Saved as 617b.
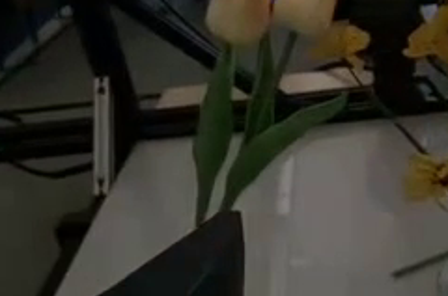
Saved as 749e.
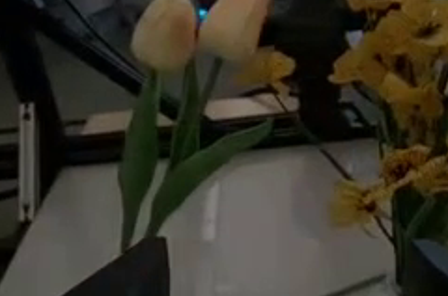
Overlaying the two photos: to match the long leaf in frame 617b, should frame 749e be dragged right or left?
right
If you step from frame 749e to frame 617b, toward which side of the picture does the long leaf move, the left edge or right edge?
right edge
